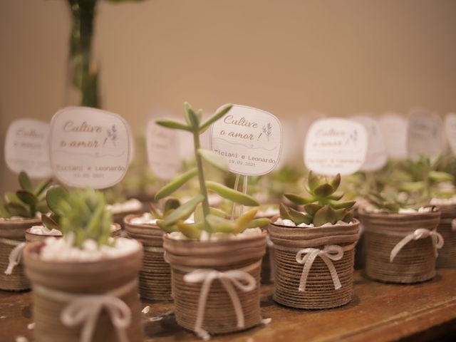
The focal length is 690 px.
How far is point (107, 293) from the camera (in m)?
0.386
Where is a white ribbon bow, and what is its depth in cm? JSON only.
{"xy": [229, 287], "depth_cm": 42.0}
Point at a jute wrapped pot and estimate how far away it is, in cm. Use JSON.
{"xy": [216, 283], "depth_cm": 42.2}
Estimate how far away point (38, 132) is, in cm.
59.8
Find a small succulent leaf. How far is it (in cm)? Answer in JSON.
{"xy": [231, 194], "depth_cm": 43.5}
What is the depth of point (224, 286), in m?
0.420
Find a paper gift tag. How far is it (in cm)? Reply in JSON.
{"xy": [89, 147], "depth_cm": 48.1}
